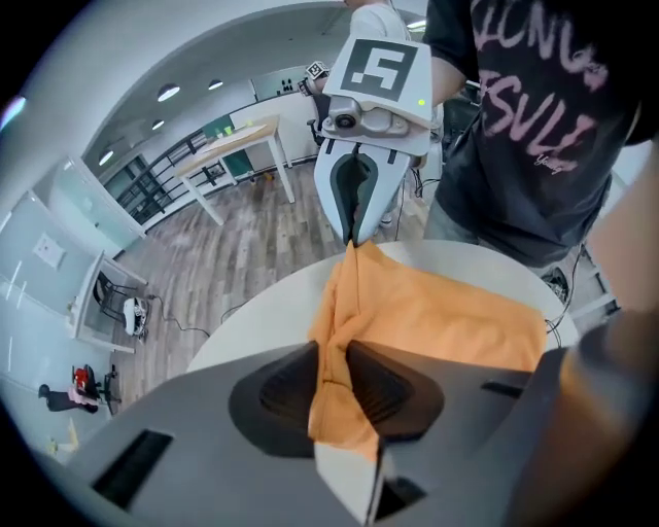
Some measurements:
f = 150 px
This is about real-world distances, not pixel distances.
The vector from pixel (382,156) to pixel (299,132) has a length of 91.2 inches.
Looking through the camera, pixel (372,126) is about 4.2 inches away.
A string stretched from pixel (203,357) to pixel (341,198) would measure 13.6 inches.
The 3D distance between pixel (221,226) and pixel (322,266) comes to 72.1 inches.
